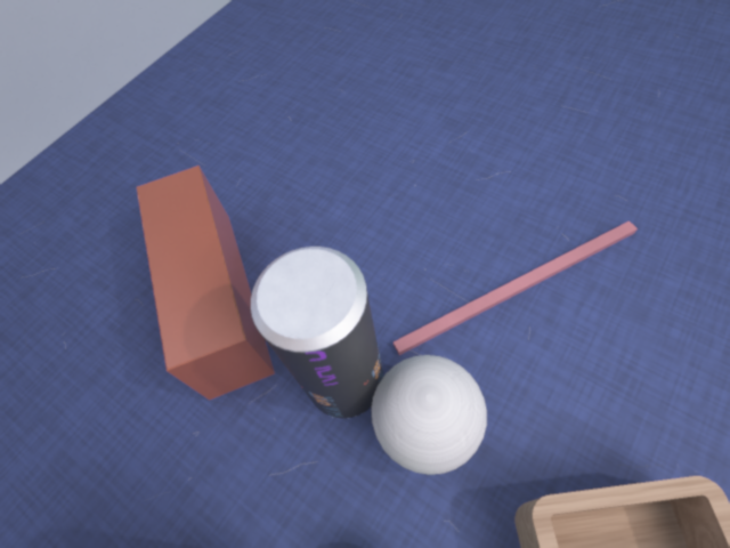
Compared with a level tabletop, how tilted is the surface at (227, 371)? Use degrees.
90

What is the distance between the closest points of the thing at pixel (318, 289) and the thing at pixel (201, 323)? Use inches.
1

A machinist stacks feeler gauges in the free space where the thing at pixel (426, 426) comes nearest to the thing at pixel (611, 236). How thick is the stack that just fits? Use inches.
1

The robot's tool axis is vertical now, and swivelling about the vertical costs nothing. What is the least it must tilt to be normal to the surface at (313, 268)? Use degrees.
0

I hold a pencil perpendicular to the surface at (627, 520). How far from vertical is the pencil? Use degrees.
0

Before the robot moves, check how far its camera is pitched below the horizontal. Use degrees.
60

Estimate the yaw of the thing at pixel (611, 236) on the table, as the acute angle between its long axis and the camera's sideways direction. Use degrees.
27

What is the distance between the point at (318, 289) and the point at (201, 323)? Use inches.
4

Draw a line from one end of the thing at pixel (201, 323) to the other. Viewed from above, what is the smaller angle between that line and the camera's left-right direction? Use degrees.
69

